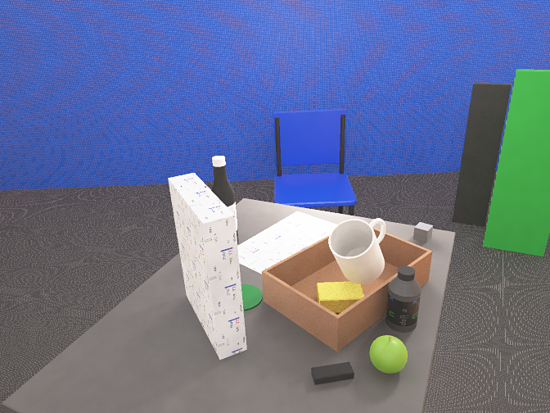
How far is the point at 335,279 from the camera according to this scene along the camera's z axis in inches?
38.34

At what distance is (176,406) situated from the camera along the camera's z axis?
693 millimetres

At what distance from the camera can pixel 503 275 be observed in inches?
97.00

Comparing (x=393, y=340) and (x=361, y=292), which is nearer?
(x=393, y=340)

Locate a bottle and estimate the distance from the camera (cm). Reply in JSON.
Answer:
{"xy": [403, 301], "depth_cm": 79.0}

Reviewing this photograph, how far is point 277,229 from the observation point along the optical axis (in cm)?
119.0

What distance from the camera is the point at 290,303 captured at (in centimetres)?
84.6

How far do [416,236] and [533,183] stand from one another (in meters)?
1.747

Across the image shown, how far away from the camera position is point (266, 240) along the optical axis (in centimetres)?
114.1

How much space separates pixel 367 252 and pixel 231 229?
274mm

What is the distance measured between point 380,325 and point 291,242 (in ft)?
1.156

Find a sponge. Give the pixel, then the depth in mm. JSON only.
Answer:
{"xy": [338, 295], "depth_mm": 857}

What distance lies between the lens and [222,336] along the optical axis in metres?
0.757

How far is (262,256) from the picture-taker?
107.5 centimetres

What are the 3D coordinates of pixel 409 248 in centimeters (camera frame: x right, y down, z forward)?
(29.2, 9.2, 96.1)

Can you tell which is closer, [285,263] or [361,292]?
[361,292]

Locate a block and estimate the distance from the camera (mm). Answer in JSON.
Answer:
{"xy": [332, 373], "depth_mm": 721}

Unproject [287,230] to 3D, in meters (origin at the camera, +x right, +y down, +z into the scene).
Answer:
(0.034, 0.065, 1.183)

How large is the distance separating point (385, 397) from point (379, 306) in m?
0.184

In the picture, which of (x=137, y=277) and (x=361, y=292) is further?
(x=137, y=277)

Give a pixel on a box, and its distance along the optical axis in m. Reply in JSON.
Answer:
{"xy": [209, 262], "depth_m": 0.689}
